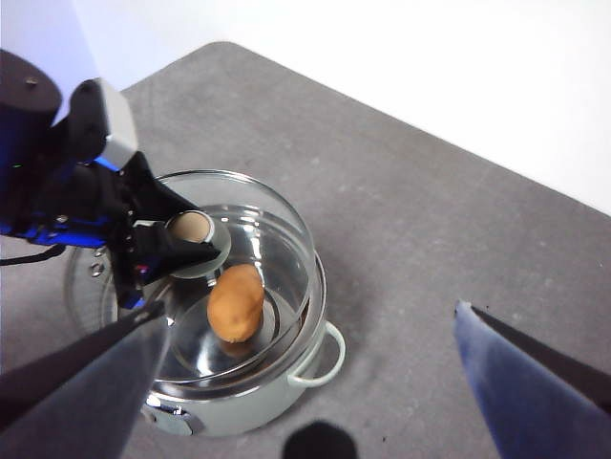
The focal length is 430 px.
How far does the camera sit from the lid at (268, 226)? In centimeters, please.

~51.4 centimeters

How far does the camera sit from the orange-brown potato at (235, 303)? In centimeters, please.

~48.3 centimeters

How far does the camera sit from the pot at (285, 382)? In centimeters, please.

~42.4 centimeters

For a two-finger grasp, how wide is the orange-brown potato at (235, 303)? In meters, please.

~0.061 meters

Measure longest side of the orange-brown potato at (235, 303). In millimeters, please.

~87 millimeters

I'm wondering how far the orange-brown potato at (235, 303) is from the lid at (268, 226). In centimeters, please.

~9.9 centimeters

